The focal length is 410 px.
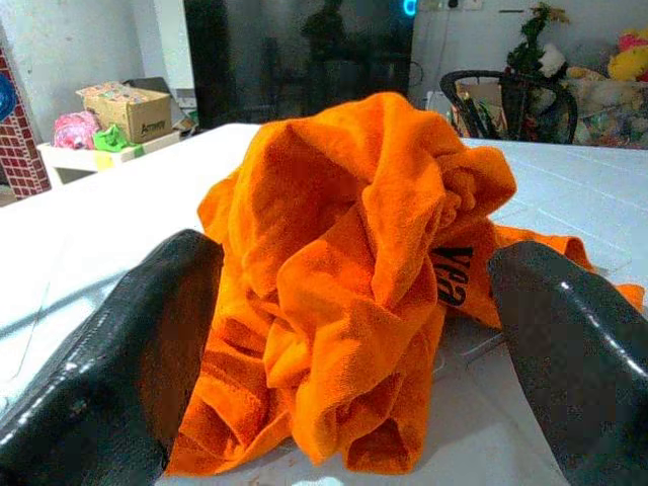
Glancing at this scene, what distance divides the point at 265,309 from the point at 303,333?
4.0 cm

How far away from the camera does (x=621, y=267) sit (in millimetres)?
322

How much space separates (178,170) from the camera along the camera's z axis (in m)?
0.533

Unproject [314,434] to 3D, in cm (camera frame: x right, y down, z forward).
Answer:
(-0.3, 6.6, 13.6)

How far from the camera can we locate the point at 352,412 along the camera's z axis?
0.490ft

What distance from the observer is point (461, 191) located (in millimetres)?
163

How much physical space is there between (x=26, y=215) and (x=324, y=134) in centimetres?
39.1

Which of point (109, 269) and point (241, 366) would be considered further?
point (109, 269)

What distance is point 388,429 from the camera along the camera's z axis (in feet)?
0.568

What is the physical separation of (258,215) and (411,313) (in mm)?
66

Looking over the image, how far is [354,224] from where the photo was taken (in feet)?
0.473

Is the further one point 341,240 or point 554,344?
point 341,240

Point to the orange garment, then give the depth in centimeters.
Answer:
(355, 253), 14.1 centimeters

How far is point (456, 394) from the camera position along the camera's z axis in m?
0.208

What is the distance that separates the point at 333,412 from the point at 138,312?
0.091 meters

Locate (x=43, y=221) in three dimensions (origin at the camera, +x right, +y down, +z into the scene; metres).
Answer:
(-0.268, -0.016, 0.390)

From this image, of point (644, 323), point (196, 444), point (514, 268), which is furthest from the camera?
point (196, 444)

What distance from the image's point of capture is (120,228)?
0.376 meters
